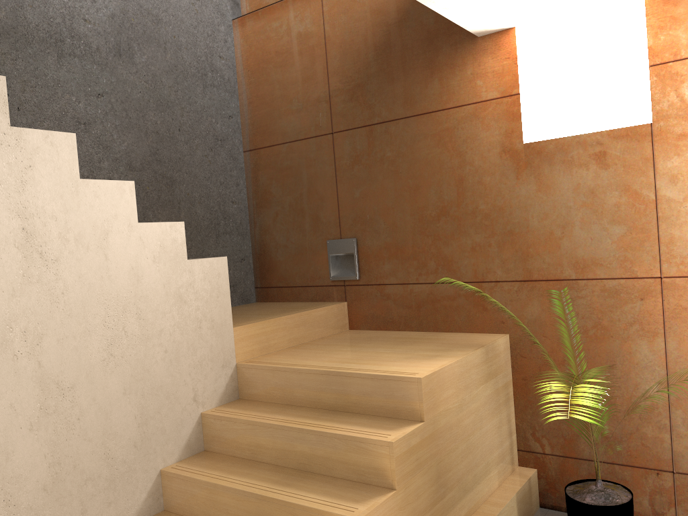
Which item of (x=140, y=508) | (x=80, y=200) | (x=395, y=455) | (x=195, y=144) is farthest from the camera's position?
(x=195, y=144)

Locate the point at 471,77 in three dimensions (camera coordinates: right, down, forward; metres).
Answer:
(0.69, -0.98, 3.22)

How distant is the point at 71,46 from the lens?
3216 millimetres

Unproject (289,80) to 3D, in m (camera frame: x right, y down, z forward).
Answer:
(-0.36, -1.17, 3.95)

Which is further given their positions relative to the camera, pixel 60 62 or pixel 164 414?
pixel 60 62

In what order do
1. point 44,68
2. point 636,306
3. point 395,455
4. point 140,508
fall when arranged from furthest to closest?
point 44,68 → point 636,306 → point 140,508 → point 395,455

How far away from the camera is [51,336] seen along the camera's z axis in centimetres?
224

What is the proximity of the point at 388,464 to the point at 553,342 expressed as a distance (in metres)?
1.30

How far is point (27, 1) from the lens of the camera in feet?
9.94

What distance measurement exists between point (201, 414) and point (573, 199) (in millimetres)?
2088

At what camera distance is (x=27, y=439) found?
215 centimetres

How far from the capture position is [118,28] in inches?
136

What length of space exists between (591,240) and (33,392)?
2535 millimetres

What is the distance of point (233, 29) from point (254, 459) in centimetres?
299

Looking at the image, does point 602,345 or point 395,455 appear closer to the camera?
point 395,455

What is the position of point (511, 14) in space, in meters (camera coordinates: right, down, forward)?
(0.81, -1.18, 2.89)

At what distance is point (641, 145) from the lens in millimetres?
2773

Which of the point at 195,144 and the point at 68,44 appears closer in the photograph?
the point at 68,44

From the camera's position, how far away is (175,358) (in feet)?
8.84

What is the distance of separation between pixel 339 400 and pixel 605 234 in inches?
59.3

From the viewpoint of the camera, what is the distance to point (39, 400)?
2.19m

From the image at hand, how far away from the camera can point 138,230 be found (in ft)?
8.44

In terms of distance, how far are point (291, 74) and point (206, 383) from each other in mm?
2140
